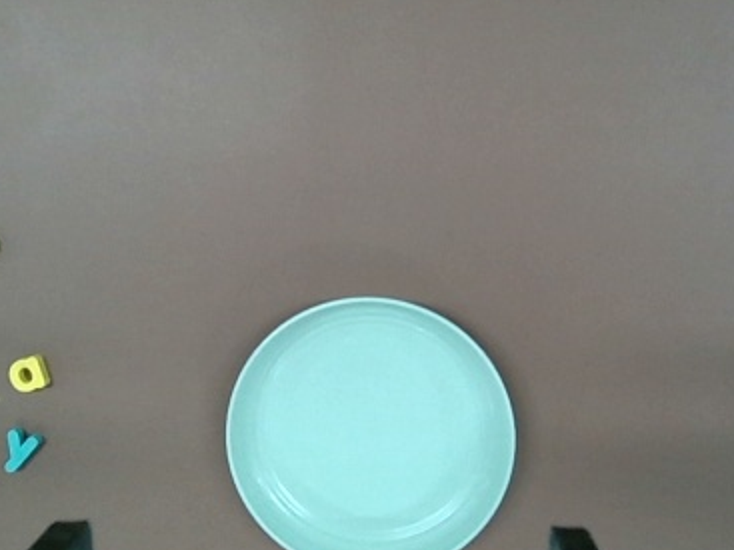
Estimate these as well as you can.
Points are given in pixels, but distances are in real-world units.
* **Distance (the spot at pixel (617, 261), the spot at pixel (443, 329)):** 13 cm
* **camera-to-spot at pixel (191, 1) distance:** 53 cm
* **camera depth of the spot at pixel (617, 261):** 52 cm
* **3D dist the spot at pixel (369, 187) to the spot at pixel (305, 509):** 24 cm
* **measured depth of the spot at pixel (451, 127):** 52 cm
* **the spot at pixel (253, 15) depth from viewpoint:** 52 cm
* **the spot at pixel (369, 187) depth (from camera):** 53 cm
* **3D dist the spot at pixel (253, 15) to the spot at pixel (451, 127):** 15 cm
